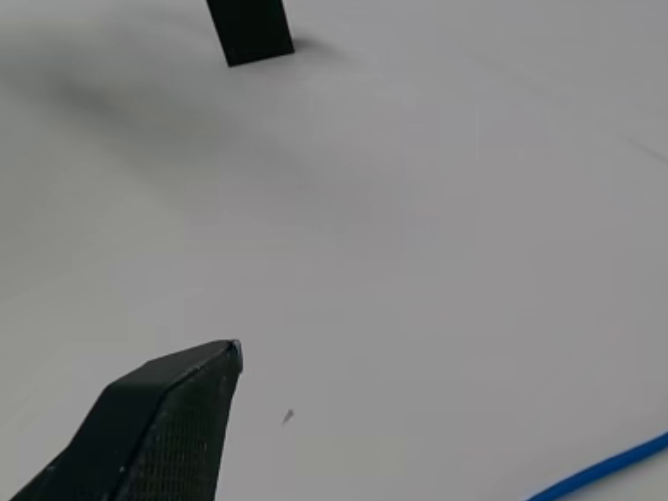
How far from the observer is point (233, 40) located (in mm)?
428

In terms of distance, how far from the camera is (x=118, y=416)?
0.236 feet

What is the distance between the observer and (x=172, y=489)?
0.073 meters

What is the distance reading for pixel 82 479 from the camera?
6.3 cm

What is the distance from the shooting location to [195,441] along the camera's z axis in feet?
0.265

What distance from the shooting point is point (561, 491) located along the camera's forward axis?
194mm

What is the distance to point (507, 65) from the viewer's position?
0.387 m

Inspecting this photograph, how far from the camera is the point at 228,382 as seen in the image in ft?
0.319

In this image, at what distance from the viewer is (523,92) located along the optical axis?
36.8 cm
